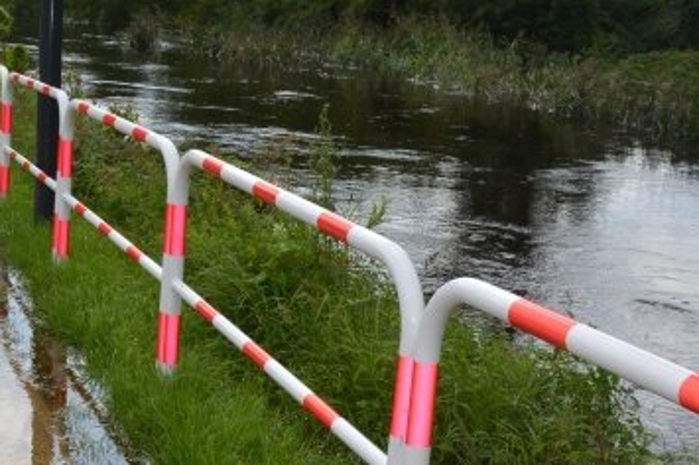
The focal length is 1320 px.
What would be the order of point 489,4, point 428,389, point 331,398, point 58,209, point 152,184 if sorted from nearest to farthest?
point 428,389, point 331,398, point 58,209, point 152,184, point 489,4

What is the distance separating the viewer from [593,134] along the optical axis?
25098 mm

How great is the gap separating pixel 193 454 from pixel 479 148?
16991 mm

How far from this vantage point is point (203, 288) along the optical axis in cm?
715

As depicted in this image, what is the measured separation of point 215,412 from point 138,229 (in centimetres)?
473

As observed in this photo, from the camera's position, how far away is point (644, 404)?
26.1 ft

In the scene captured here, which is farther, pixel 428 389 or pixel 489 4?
pixel 489 4

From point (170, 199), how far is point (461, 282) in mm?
2762

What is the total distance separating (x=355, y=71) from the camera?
38300 mm

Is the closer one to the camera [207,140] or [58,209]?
[58,209]

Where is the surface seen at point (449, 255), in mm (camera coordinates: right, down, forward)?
(924, 207, 12514)

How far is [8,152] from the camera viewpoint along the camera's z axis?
1030cm

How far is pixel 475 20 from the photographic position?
4483 centimetres

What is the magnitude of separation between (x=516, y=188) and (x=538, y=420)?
38.4ft

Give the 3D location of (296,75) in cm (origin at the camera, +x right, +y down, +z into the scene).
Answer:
(-148, -438, 3696)

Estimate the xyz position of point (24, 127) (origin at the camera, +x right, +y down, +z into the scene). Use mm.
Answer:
(-3636, -1179, 14539)

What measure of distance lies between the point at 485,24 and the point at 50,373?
39.6m

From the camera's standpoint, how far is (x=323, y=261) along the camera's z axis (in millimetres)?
7402

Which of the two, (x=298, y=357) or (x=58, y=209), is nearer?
(x=298, y=357)

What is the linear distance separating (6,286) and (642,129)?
2013 cm

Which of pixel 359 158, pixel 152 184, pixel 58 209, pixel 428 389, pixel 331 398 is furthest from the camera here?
pixel 359 158

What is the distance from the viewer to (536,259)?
12846mm

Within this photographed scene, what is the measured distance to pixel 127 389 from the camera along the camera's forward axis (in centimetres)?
566
